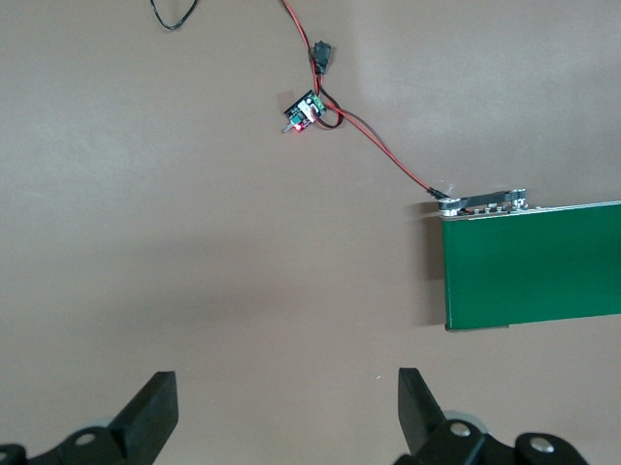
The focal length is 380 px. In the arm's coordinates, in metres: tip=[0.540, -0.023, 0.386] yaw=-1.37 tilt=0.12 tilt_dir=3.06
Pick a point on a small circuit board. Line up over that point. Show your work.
Small circuit board: at (303, 113)
Where the gripper would land: (315, 226)
Error right in the picture: about -0.013 m
Error up in the picture: about 0.157 m
Picture right, in the arm's axes = (cos(yaw), sin(yaw)) = (cos(-1.37), sin(-1.37)) = (0.199, -0.980)
Picture up, in the arm's axes = (-sin(yaw), cos(yaw)) = (0.980, 0.199)
Move = error right * picture right + error up * picture up = -0.013 * (0.199, -0.980) + 0.157 * (0.980, 0.199) = (0.151, 0.044) m
New position = tip + move = (0.540, -0.023) + (0.151, 0.044) = (0.691, 0.021) m
Distance to move = sqrt(0.151^2 + 0.044^2) = 0.157 m
Lined up to begin with (within 0.02 m)? 0.157 >= 0.02, so no
